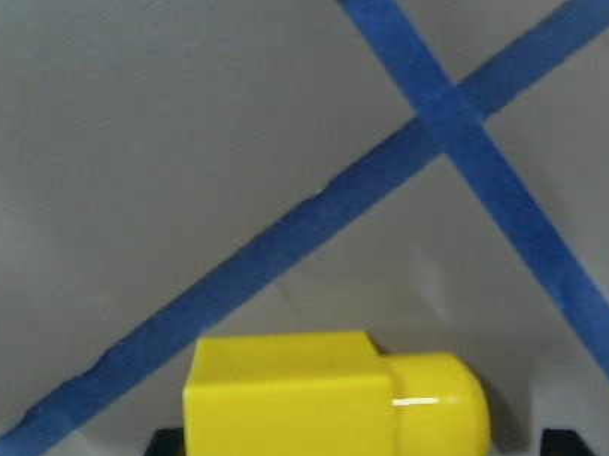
**How far off is the spot at pixel (91, 106) from whoever took this picture? (in centimeters) Roughly is fine.**
approximately 15 cm

**quick q: the spot at pixel (154, 298) under 10 cm from the cam? Write 1 for yes and 0 for no.**
0

**How far is the spot at pixel (139, 266) from where the picture was taken? (in centimeters) Roughly is fine.**
approximately 15 cm

**Can you tell how far the spot at pixel (245, 361) is from the camera? (in centimeters) Roughly is fine.**
approximately 14 cm

**how far apart the spot at pixel (154, 298) and the spot at pixel (566, 158)
(in centimeters) Roughly is fine.**
approximately 10 cm

**Judging from the image, how far is the spot at pixel (139, 266) from the spot at pixel (478, 280)? (in centimeters) Roughly is fine.**
approximately 8 cm

**i need the depth for the spot at pixel (566, 158)
(in centimeters) Roughly is fine.**
approximately 15 cm

**Is the spot at pixel (478, 280) in excess of 20 cm from the lens? Write 1 for yes and 0 for no.**
0

